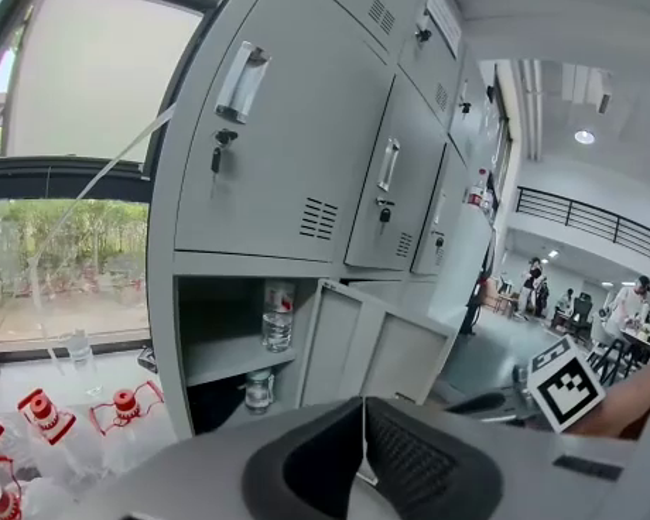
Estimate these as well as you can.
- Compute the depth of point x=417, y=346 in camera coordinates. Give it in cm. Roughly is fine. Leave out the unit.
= 31
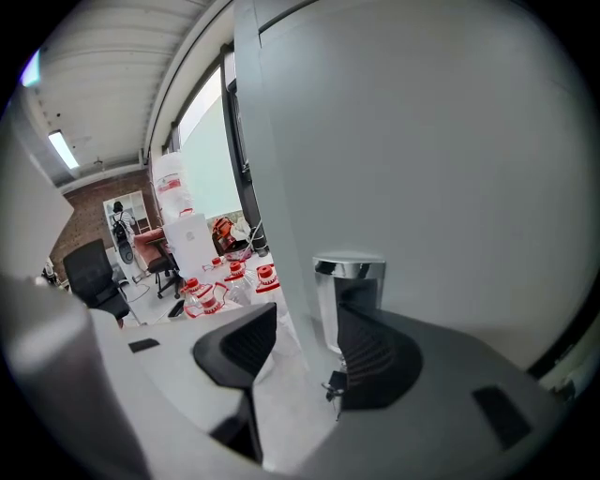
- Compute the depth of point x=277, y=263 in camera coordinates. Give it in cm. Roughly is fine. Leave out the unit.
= 11
